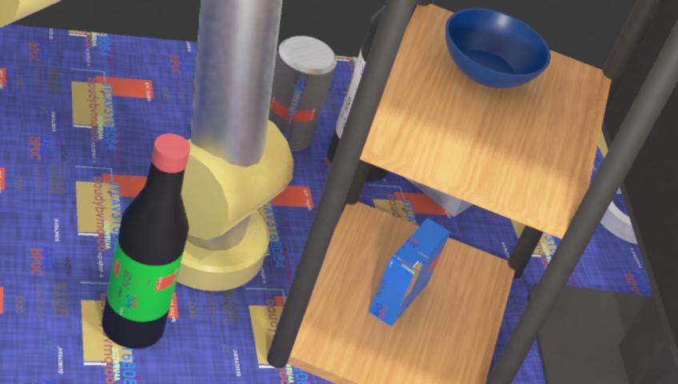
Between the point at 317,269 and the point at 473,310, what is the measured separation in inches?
10.23

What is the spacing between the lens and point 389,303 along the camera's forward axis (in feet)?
4.105

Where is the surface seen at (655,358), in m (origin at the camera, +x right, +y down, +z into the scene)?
(0.318, 0.167, 1.262)

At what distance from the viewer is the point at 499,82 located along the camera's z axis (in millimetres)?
1108

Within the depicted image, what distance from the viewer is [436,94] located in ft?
3.639

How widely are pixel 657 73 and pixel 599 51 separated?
2356 millimetres

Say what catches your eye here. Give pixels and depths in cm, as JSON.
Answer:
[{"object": "bowl", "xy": [495, 48], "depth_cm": 117.4}, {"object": "bottle", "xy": [149, 251], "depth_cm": 109.1}]

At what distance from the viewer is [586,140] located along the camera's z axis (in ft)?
3.663

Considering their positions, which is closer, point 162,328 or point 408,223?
point 162,328

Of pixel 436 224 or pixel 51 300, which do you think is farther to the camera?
pixel 436 224

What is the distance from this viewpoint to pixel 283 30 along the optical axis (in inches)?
114.86

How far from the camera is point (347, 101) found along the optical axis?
1394mm

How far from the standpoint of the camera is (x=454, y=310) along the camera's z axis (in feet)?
4.288

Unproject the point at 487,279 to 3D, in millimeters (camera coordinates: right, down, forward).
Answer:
(160, 94, 1353)

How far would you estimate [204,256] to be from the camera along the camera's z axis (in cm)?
124.0

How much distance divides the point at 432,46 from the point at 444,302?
292 millimetres

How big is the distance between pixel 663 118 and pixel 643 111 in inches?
15.04

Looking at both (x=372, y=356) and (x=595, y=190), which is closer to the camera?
(x=595, y=190)
